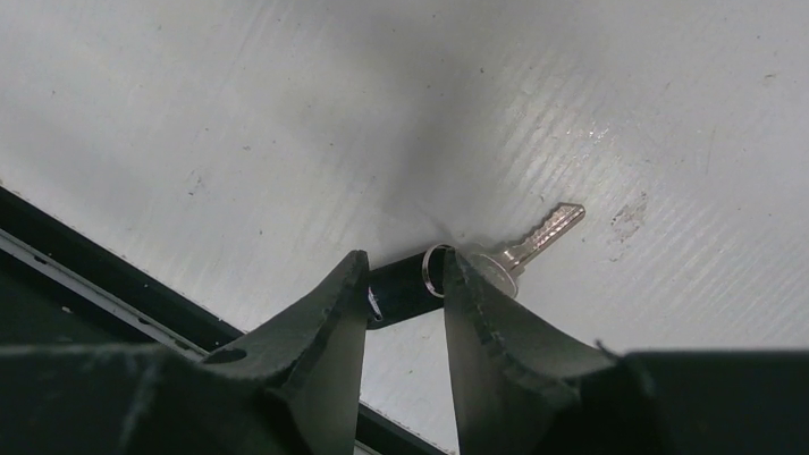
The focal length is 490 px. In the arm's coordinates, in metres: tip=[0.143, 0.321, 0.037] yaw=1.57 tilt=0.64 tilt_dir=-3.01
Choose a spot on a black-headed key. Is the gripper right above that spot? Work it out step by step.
Black-headed key: at (395, 289)
Going straight down, the gripper lands at: (411, 237)
Gap right in the picture ~ -0.005 m
Gap up in the picture ~ -0.017 m
Picture right, in the arm's axes = (cos(yaw), sin(yaw)) = (cos(1.57), sin(1.57)) = (0.001, 1.000)
Picture up, in the arm's axes = (-sin(yaw), cos(yaw)) = (-1.000, 0.001)
Move = gap right * picture right + gap up * picture up = -0.005 * (0.001, 1.000) + (-0.017) * (-1.000, 0.001) = (0.017, -0.005) m
Goal = tip + move = (0.143, 0.321) + (0.017, -0.005) = (0.160, 0.316) m
Distance to move = sqrt(0.017**2 + (-0.005)**2) = 0.018 m
Lined up (within 0.02 m)? 0.018 < 0.02, so yes
